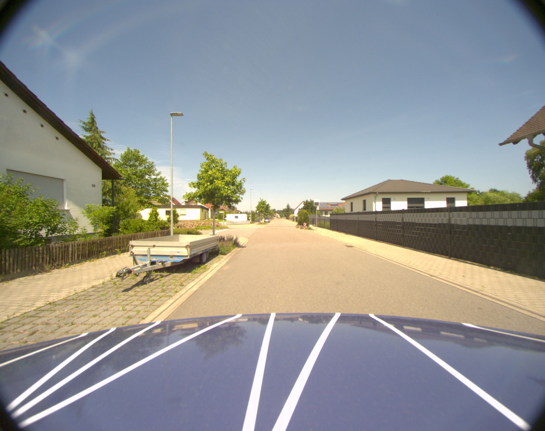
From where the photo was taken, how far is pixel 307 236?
16.3 m

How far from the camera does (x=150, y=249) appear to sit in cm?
501

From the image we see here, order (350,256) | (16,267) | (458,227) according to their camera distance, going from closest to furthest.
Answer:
(16,267) → (458,227) → (350,256)

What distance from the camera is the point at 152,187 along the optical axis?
27.8 metres

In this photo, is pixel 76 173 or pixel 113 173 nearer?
pixel 76 173

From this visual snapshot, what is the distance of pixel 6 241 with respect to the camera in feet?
15.2

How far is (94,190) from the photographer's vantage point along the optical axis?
9848 mm

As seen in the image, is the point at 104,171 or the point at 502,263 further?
the point at 104,171

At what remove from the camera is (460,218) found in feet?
21.2

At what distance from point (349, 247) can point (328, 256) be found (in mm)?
2988

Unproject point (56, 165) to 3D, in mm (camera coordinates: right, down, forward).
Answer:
(-9225, -2212, 8127)

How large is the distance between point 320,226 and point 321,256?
1964 cm

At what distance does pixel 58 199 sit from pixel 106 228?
2.20 meters

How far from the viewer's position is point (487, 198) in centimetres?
3119

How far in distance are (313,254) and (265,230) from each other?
14186 millimetres

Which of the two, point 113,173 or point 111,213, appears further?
point 113,173

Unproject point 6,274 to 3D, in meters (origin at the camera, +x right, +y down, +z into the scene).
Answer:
(-6.31, 1.33, 4.52)

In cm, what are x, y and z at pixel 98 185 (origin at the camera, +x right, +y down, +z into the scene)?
(-921, -170, 1009)

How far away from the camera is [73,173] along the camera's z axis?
8821 millimetres

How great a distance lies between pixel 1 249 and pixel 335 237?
16105mm

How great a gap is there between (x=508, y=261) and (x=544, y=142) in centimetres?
476

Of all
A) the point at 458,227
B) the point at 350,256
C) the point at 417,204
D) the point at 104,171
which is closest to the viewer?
the point at 458,227

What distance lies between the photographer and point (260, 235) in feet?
54.5
